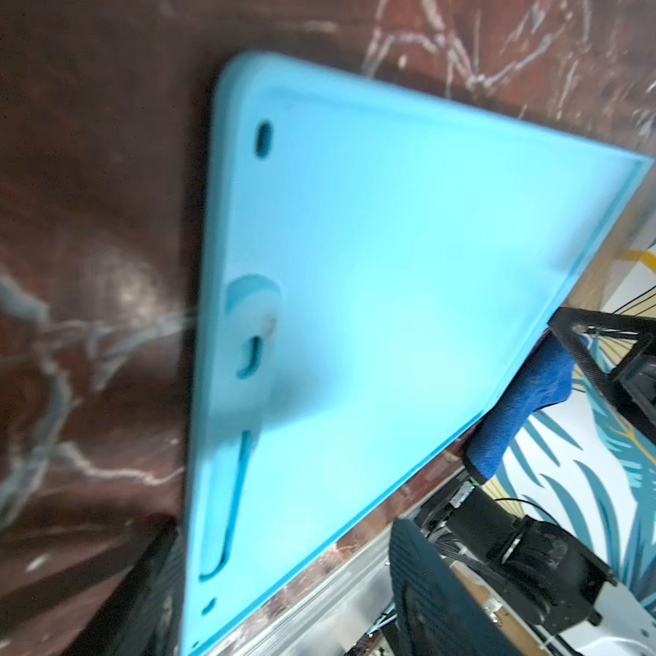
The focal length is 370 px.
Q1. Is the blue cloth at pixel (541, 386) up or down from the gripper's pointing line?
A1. down

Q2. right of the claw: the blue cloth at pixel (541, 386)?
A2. yep

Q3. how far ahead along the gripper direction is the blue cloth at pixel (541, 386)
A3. 21.5 centimetres

